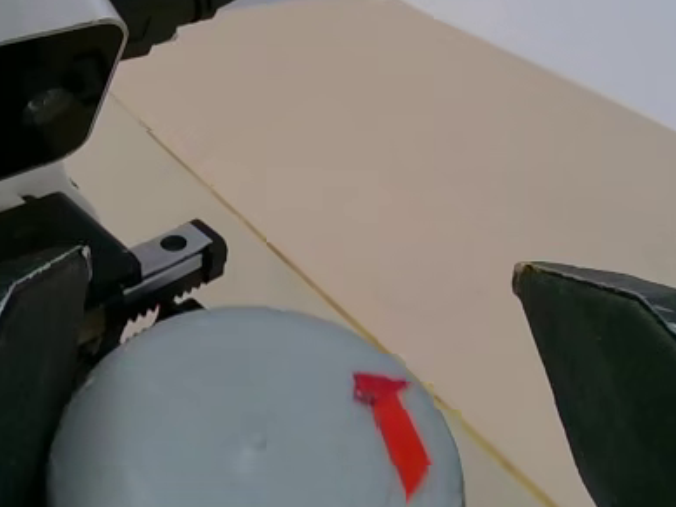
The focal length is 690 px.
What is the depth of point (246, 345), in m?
0.09
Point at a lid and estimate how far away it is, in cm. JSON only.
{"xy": [256, 467], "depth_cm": 7.6}
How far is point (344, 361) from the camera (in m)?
0.09
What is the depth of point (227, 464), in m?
0.08
